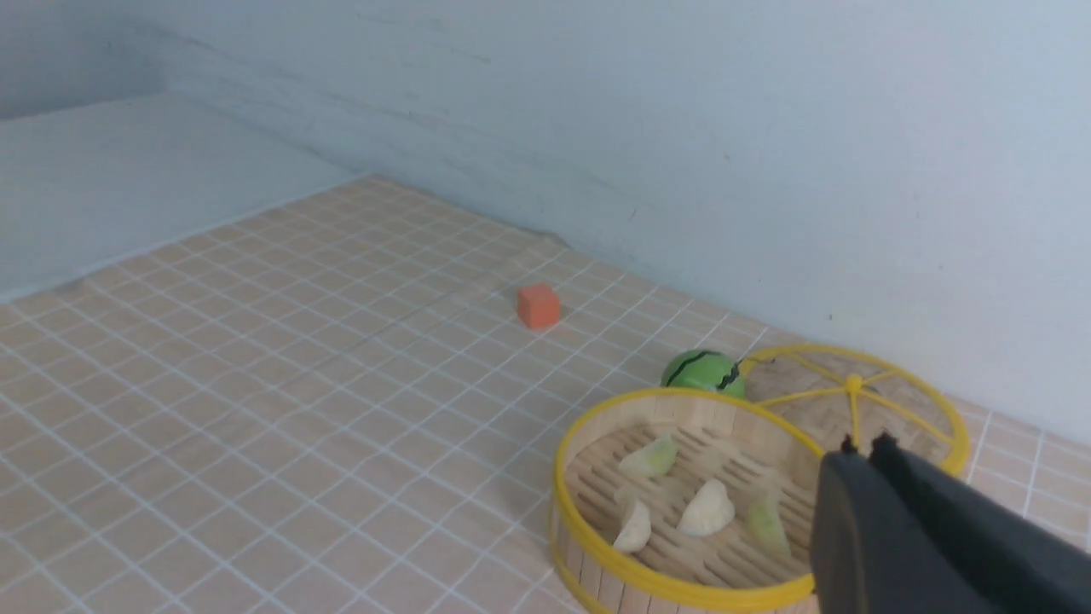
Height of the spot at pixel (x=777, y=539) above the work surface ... 3.8 cm
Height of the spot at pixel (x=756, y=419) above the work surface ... 5.2 cm
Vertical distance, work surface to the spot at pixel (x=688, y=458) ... 2.3 cm
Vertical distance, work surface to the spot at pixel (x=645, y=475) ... 2.5 cm
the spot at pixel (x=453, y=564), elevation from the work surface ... 0.0 cm
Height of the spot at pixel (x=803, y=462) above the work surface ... 4.4 cm
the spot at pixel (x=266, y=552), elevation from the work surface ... 0.0 cm
